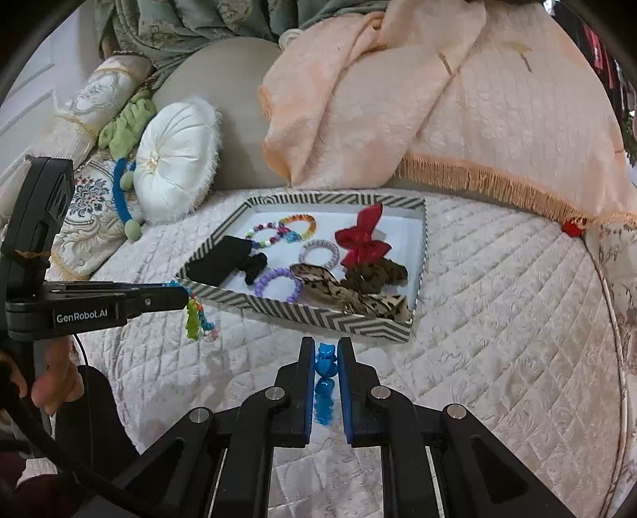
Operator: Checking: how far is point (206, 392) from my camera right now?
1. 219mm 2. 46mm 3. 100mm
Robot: 1. 219mm
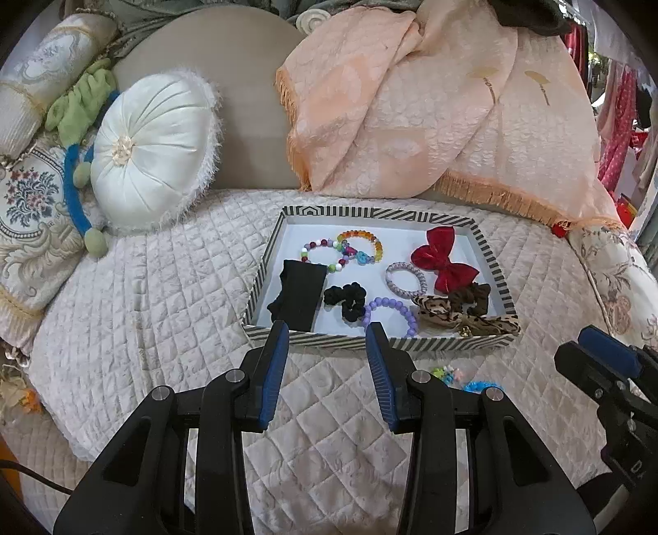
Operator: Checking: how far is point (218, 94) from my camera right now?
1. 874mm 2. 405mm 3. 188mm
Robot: 2. 405mm
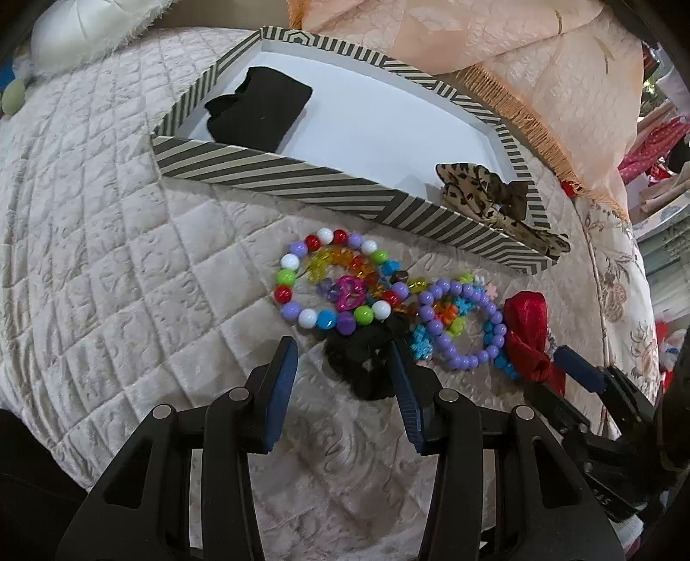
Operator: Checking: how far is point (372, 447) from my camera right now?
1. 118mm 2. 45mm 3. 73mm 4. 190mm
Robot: 1. 118mm
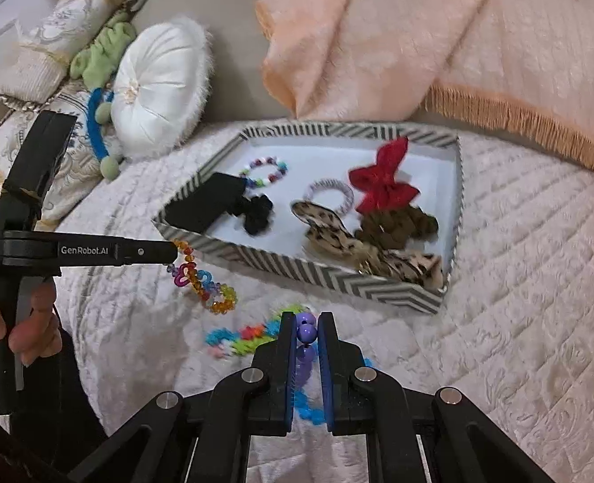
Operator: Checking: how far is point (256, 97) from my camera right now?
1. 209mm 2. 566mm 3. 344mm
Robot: 2. 566mm
